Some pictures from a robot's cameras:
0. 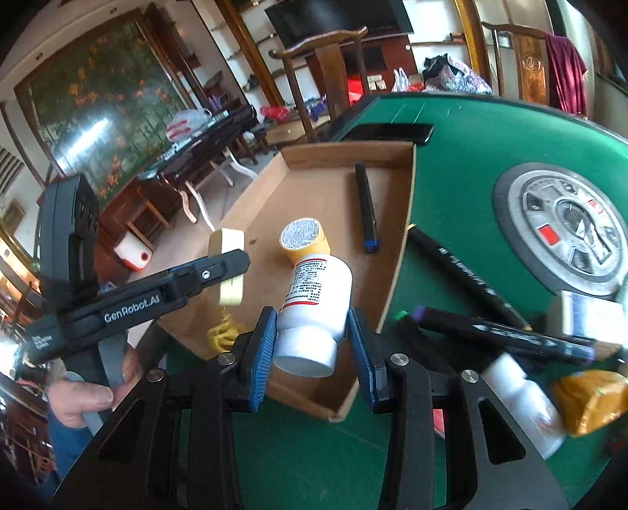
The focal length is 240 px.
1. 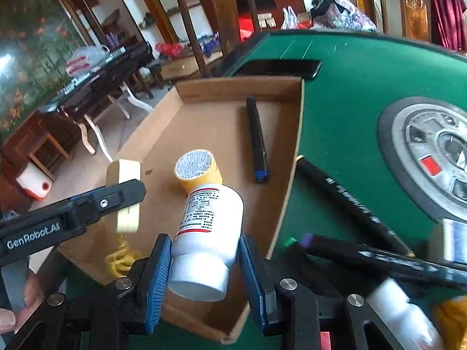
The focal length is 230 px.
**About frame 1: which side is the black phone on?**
right

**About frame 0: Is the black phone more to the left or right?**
right

